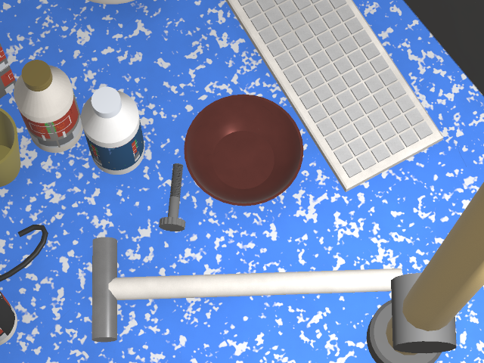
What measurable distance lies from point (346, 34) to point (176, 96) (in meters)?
0.213

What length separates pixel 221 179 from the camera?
1.265m

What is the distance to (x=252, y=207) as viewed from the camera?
4.130ft

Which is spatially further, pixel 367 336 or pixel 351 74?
pixel 351 74

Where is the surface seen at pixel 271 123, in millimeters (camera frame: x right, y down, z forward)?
(34, -66, 1275)

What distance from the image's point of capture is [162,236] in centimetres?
124.6

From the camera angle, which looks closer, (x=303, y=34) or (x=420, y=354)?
(x=420, y=354)

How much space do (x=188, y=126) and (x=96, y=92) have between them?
0.170m

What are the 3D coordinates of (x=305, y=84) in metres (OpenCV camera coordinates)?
(0.073, -0.112, 1.292)

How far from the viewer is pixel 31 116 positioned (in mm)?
1179

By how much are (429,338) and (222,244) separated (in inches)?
11.26

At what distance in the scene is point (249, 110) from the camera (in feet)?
4.185

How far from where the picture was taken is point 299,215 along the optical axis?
1.257 meters

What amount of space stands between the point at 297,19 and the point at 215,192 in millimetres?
237

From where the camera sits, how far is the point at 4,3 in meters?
1.338

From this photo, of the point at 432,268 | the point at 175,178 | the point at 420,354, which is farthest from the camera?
the point at 175,178

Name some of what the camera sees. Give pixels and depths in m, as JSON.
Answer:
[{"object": "hammer", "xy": [212, 285], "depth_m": 1.202}]

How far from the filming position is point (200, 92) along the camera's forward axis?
4.279ft
